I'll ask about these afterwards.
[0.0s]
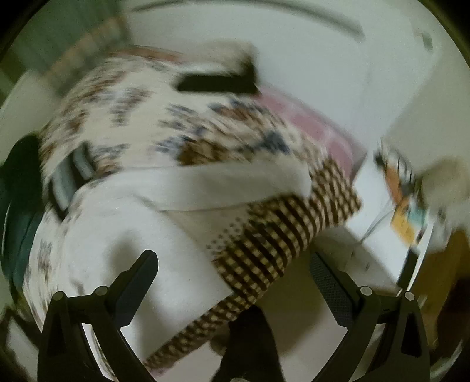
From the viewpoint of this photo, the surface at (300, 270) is 0.873 m away.
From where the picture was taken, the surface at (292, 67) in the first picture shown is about 0.495 m away.
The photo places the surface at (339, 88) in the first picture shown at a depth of 0.436 m.
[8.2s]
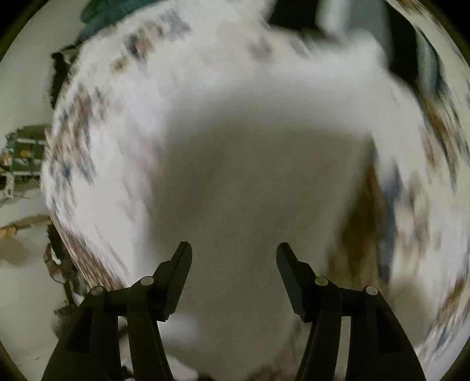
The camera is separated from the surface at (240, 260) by 0.153 m.
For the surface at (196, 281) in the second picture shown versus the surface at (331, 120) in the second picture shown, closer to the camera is the surface at (331, 120) in the second picture shown.
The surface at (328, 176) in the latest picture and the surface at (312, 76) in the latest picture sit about 0.093 m from each other.
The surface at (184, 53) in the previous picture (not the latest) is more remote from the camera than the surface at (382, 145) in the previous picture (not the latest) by 0.299 m.
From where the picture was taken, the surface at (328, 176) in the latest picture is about 0.132 m away.
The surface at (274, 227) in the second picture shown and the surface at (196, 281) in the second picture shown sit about 0.093 m from each other.
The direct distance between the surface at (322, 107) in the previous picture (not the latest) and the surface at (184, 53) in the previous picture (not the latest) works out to 0.790 m.
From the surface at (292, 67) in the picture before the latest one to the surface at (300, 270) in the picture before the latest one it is 0.937 m.
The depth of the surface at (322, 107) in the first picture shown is 0.543 m.
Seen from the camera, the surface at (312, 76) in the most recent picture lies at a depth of 0.128 m.
